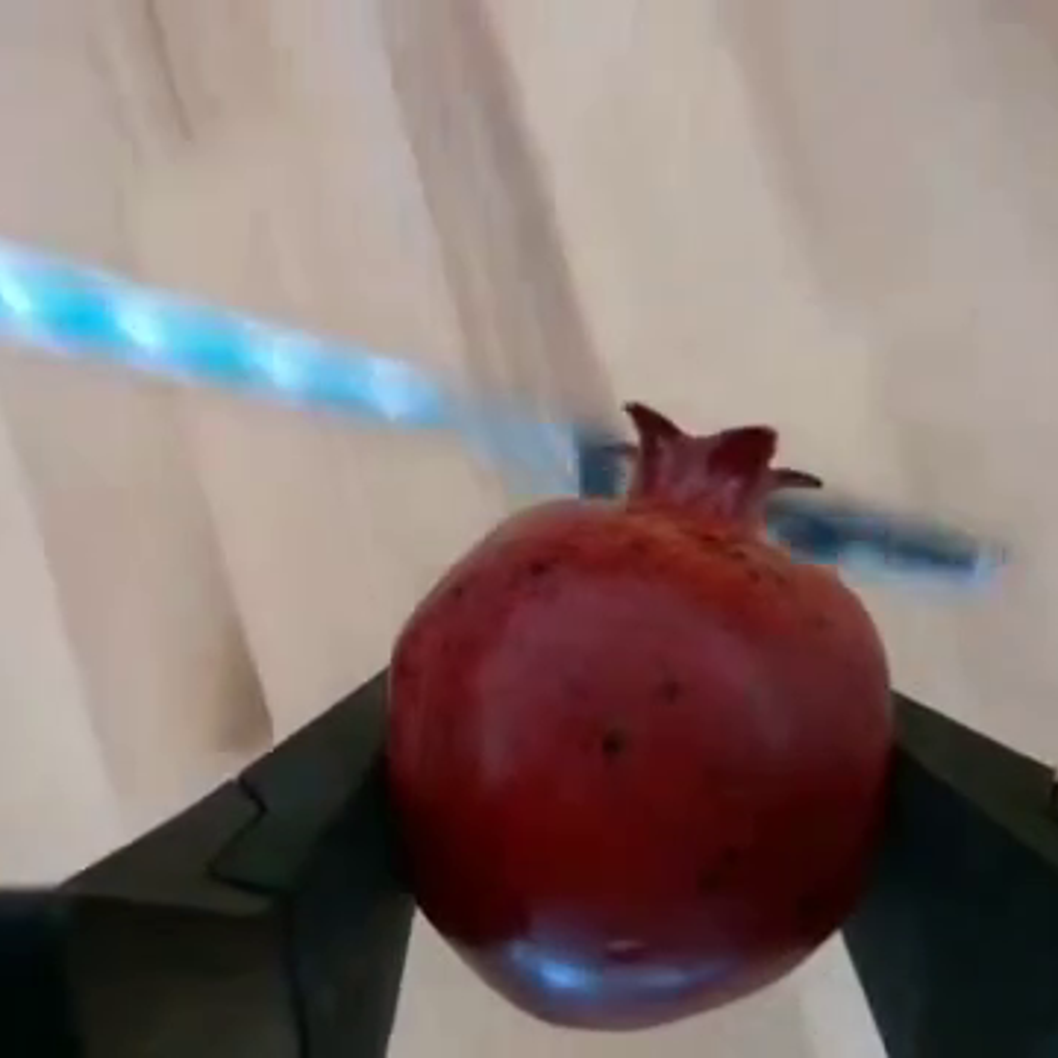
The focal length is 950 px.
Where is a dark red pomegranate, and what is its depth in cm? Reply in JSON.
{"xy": [639, 756], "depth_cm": 7.1}
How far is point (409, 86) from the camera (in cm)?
19.3
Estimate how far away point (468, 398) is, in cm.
19.3
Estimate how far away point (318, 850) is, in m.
0.06
